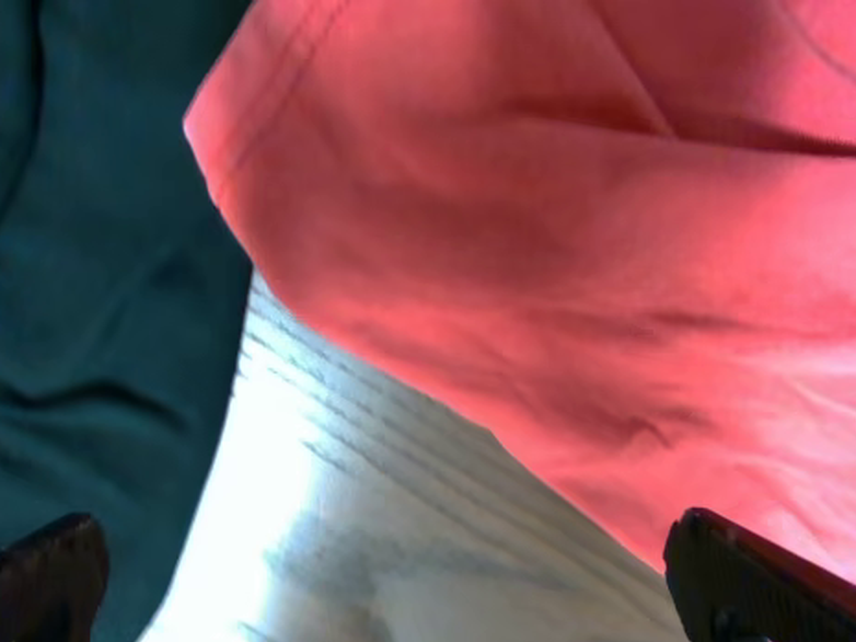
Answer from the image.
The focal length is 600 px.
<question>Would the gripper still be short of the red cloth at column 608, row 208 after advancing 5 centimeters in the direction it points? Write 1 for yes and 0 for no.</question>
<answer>1</answer>
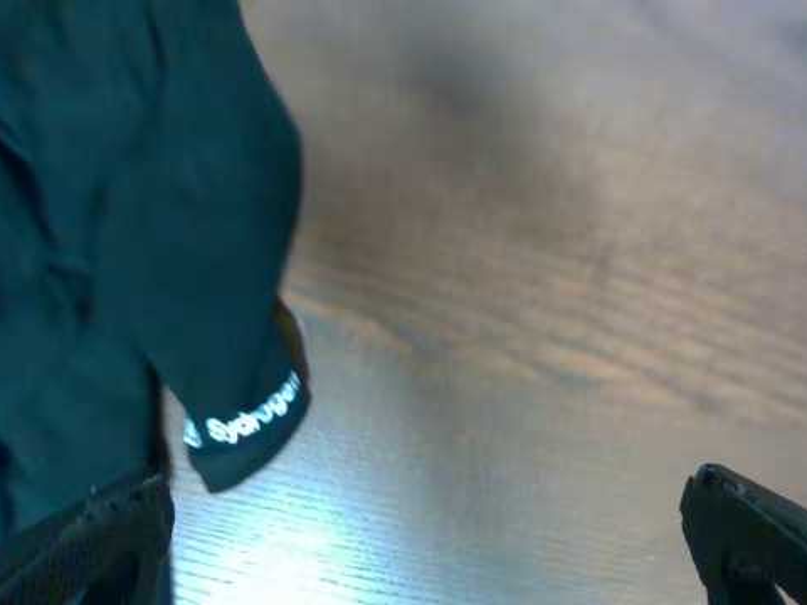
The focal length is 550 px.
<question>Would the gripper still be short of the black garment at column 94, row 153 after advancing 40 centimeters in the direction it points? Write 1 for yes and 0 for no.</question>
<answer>0</answer>
